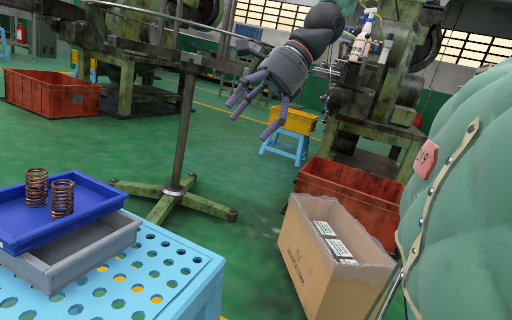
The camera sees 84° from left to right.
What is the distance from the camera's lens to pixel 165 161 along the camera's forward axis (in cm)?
190.5

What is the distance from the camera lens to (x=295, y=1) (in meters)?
6.892

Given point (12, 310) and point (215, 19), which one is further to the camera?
point (215, 19)

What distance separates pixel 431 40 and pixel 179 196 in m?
2.806

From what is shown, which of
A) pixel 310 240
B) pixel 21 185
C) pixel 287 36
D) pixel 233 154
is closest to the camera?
pixel 21 185

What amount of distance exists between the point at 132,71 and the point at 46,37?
382.9 cm

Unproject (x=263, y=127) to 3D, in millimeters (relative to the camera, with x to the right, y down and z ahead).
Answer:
(99, -430, 3738)

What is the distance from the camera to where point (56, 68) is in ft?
14.432

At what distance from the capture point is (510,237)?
17.5 centimetres

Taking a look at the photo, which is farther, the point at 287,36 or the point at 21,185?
the point at 287,36

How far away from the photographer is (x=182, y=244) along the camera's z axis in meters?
0.458

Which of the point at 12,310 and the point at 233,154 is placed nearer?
the point at 12,310

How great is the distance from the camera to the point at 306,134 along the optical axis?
2338 mm

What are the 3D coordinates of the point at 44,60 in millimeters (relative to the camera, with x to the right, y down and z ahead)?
(-3659, -1721, 4889)

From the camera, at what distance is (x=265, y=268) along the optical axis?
1.118m

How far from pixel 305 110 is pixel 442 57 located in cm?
308.9

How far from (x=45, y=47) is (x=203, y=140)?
14.901 feet

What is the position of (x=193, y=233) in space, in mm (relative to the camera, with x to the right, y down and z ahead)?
(-271, 319, 1225)

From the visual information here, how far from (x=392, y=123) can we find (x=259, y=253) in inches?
54.87

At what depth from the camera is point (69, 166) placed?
5.041 ft

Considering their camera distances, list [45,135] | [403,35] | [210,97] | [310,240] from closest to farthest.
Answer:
[310,240] → [403,35] → [45,135] → [210,97]

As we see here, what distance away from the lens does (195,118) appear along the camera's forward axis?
130.95 inches

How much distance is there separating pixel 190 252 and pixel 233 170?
5.229 ft
